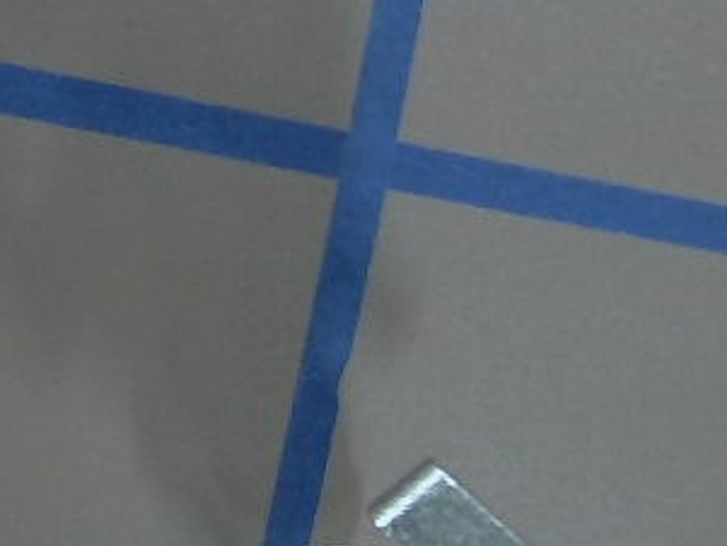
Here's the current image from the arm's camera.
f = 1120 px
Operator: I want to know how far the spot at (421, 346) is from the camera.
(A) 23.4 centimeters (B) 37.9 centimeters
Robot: (A) 23.4 centimeters
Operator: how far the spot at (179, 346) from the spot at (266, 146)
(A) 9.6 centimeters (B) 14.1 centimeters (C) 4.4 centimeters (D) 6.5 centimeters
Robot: (C) 4.4 centimeters
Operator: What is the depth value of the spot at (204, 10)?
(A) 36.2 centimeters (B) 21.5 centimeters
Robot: (B) 21.5 centimeters
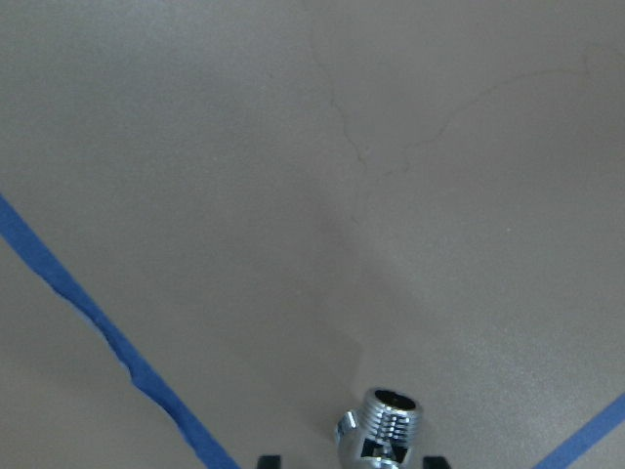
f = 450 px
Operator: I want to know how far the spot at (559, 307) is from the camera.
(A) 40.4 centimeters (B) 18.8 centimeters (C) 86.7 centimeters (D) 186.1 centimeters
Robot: (B) 18.8 centimeters
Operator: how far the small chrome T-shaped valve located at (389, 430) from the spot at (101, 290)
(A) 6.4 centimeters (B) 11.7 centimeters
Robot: (B) 11.7 centimeters
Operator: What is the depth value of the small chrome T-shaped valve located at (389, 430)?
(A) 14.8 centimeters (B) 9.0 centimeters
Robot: (A) 14.8 centimeters
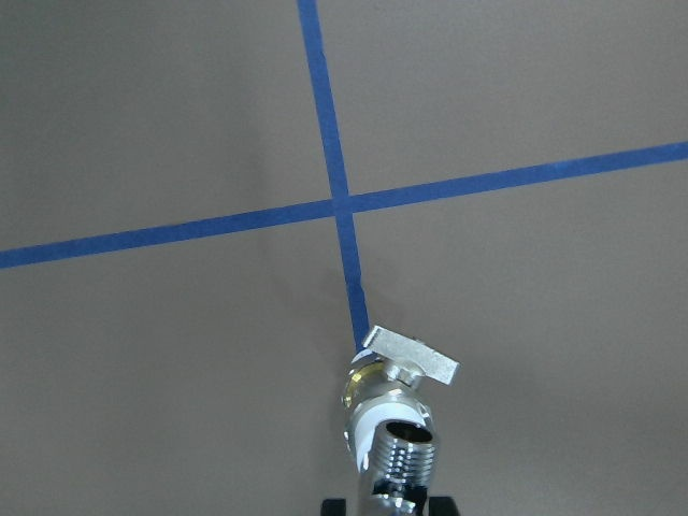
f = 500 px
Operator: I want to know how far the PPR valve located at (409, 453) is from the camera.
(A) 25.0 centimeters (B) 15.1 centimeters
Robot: (B) 15.1 centimeters
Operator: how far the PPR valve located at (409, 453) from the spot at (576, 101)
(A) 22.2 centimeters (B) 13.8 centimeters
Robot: (A) 22.2 centimeters
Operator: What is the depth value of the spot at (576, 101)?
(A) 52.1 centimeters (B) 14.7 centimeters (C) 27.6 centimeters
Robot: (C) 27.6 centimeters
